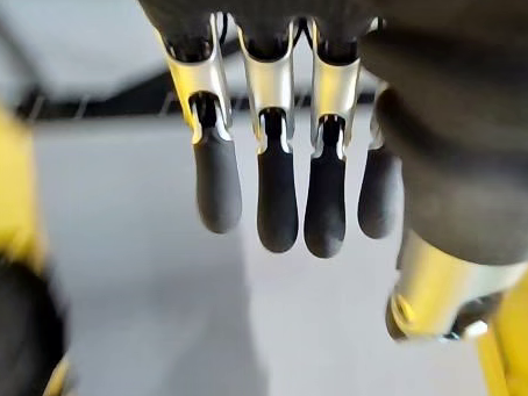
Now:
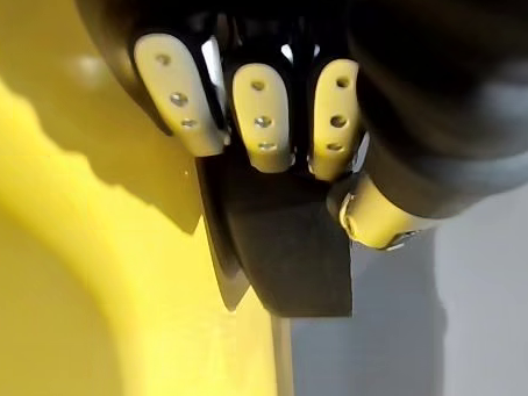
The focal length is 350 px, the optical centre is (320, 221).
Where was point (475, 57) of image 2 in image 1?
on the gripper
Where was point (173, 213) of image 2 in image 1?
out of view
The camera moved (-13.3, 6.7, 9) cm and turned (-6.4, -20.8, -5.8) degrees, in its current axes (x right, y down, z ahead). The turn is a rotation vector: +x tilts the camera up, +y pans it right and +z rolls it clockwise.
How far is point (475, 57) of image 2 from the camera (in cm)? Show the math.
In image 1: it moves with the camera, so can't triangulate
Estimated depth: about 5.1 cm
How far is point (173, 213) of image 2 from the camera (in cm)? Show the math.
In image 1: out of view, so can't triangulate
Estimated depth: about 13.4 cm
